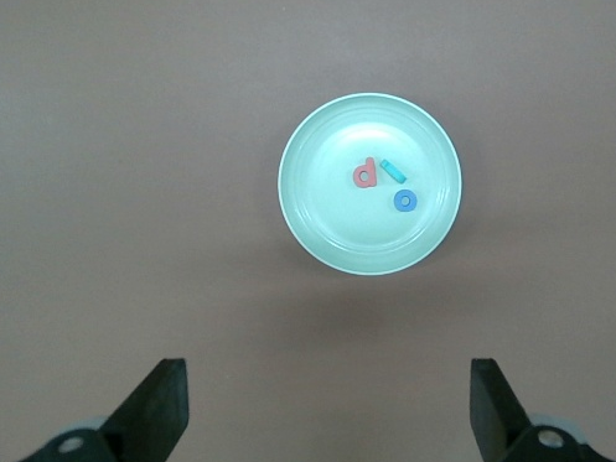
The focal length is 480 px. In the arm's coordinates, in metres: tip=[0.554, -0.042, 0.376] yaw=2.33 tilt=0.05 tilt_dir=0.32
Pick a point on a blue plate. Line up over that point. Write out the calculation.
Blue plate: at (369, 182)
Spot straight below the gripper: (359, 197)
Error right in the picture ≈ 0.012 m
Error up in the picture ≈ 0.017 m
Picture right, in the arm's axes = (cos(yaw), sin(yaw)) = (cos(2.33), sin(2.33)) = (-0.688, 0.725)
Picture up, in the arm's axes = (-sin(yaw), cos(yaw)) = (-0.725, -0.688)
Move = error right × picture right + error up × picture up = 0.012 × (-0.688, 0.725) + 0.017 × (-0.725, -0.688) = (-0.021, -0.003) m
New position = tip + move = (0.554, -0.042) + (-0.021, -0.003) = (0.533, -0.045) m
Distance to move = √((-0.021)² + (-0.003)²) = 0.021 m
Lined up before moving (within 0.02 m)? 0.021 ≥ 0.02, so no
